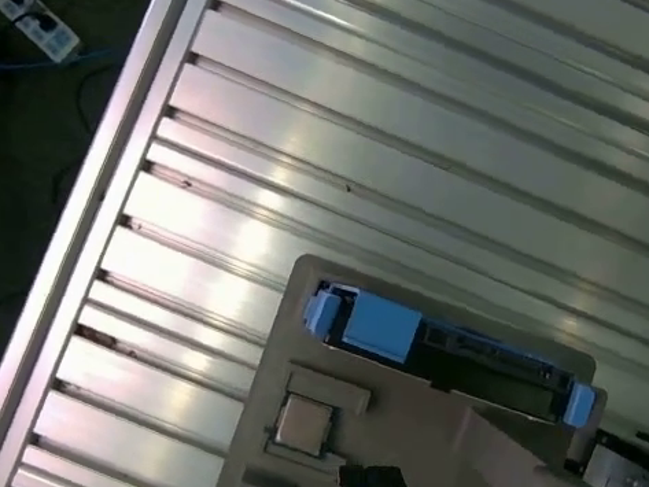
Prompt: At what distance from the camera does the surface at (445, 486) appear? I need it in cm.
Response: The depth is 35.2 centimetres.

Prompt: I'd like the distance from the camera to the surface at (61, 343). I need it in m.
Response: Looks like 0.362 metres.

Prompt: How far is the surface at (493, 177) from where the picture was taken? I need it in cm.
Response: The surface at (493, 177) sits about 37.6 centimetres away.

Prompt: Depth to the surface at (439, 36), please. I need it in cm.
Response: Maybe 38.3 centimetres.

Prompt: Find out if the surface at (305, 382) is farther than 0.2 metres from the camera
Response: yes

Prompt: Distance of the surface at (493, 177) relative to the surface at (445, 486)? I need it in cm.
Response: Approximately 21.2 centimetres.

